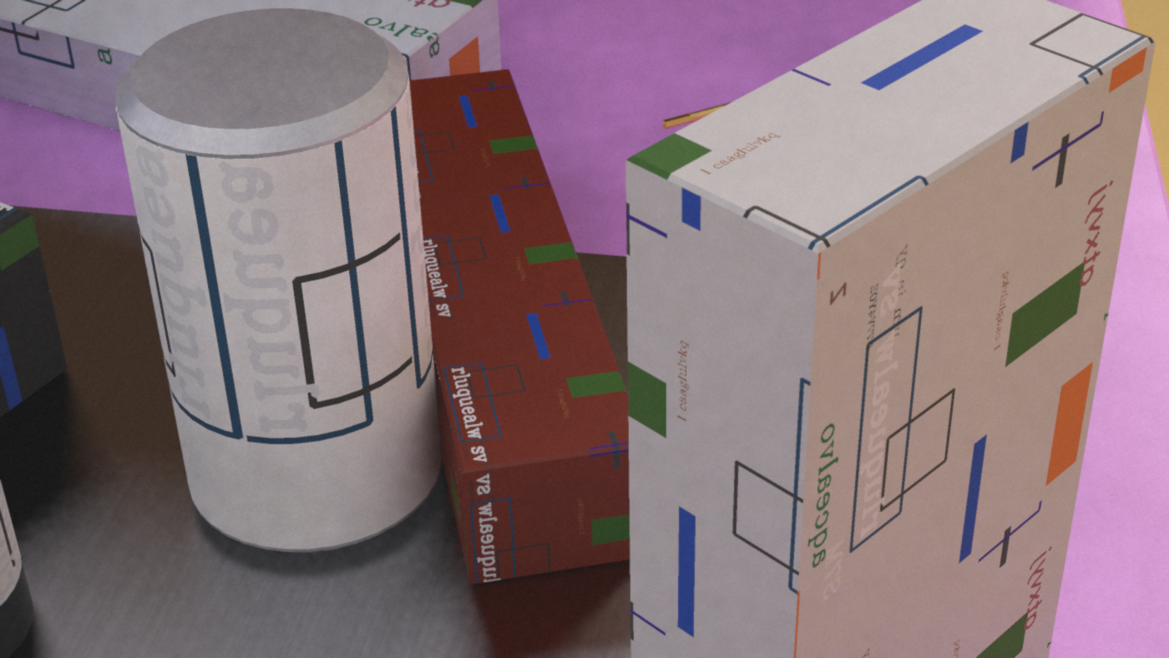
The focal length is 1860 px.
In the real scene, the surface at (275, 375) and the can seen at (287, 272) are separated by 0.029 m, point to point.
In the real scene, the box seen at (514, 343) and the surface at (417, 15) are separated by 0.199 m, point to point.
In the real scene, the surface at (673, 38) and the surface at (788, 585) are separated by 0.421 m, point to point.
In the real scene, the surface at (45, 264) and the surface at (196, 250) are separated by 0.183 m, point to point.
Judging by eye, the surface at (275, 375) is 0.431 m from the camera.
The box seen at (514, 343) is at a depth of 0.476 m.
